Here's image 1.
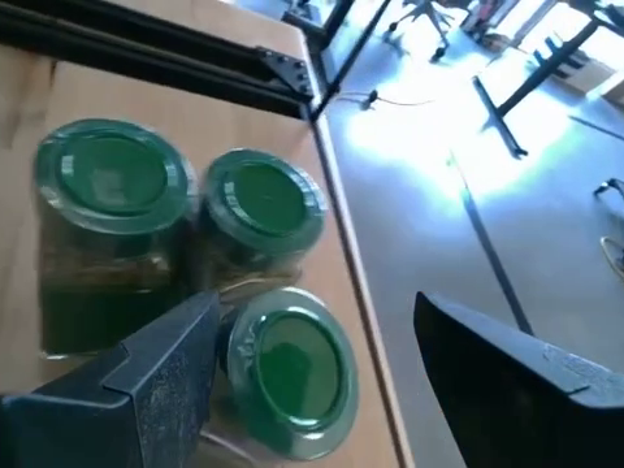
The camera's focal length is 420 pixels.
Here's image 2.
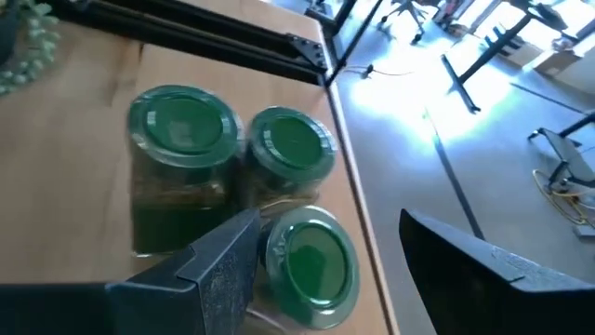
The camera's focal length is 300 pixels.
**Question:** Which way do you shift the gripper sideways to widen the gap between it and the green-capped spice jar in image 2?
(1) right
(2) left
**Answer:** 1

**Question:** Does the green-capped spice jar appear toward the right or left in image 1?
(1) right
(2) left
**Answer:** 2

